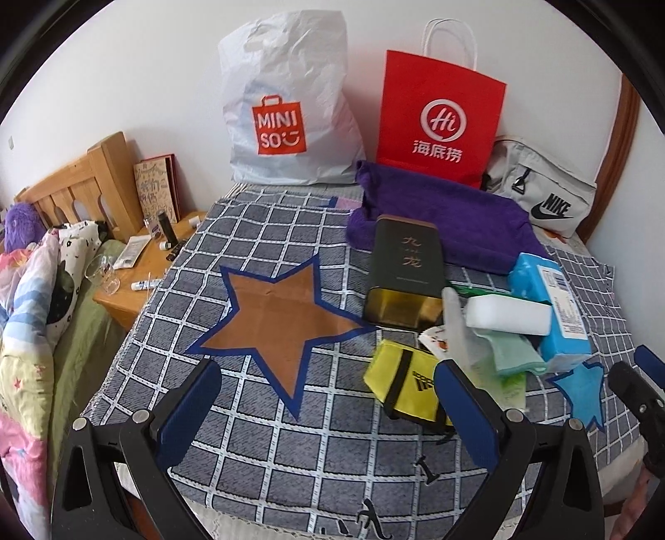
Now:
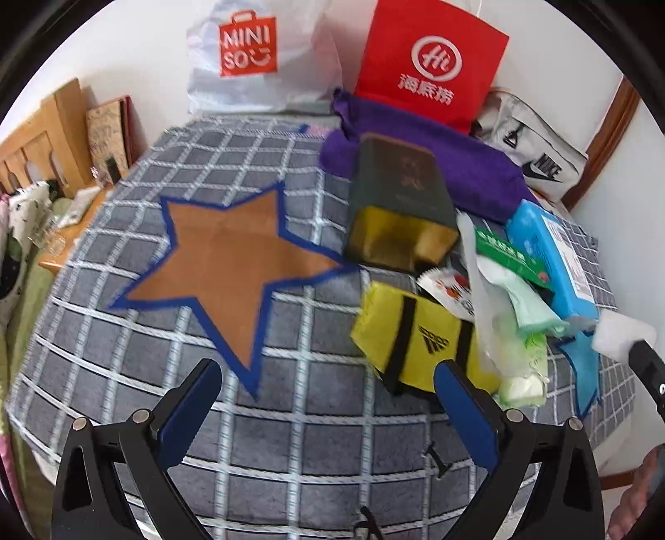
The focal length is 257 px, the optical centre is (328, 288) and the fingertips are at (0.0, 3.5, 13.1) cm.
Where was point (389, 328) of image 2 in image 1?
[390, 373]
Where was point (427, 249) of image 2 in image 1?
[428, 310]
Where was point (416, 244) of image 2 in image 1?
[420, 307]
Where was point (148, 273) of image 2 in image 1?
[215, 328]
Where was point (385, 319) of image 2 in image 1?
[387, 366]
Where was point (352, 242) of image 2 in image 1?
[368, 309]
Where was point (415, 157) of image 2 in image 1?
[417, 235]
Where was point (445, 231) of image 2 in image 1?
[437, 299]
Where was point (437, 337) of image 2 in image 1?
[427, 379]
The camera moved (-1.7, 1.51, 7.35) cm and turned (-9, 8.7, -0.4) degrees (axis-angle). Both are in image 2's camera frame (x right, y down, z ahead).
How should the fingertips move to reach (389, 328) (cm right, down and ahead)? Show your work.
Match in image 1: (390, 373)
Lens distortion: small
Corrected for the turn = (390, 373) rotated by (9, -8.7, 0.4) degrees = (348, 329)
Parallax in x = 348 − 389 = -41 px
Pixels from centre = 348 − 328 = 20 px
Depth = (focal length × move right − pixels from centre × move ahead) / parallax = (257 × (-1.7) − 20 × 7.35) / (-41) = (-436.9 − 147) / (-41) = -583.9 / (-41) = 14.2 cm
Right of the camera ≈ 3.5 cm
Down from the camera ≈ 2.3 cm
Offset = (right, down, depth) − fingertips = (3.5, 2.3, 14.2) − (0.0, 3.5, 13.1) = (3.5, -1.2, 1.1) cm
Between the fingers? maybe
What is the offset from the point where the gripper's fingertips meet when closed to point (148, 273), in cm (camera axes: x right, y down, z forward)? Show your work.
Match in image 1: (215, 328)
Lens distortion: too large to triangulate
Depth ≈ 16.5 cm
Right of the camera ≈ -14.1 cm
Down from the camera ≈ -1.2 cm
Offset = (right, down, depth) − fingertips = (-14.1, -1.2, 16.5) − (0.0, 3.5, 13.1) = (-14.1, -4.7, 3.4) cm
Between the fingers? no
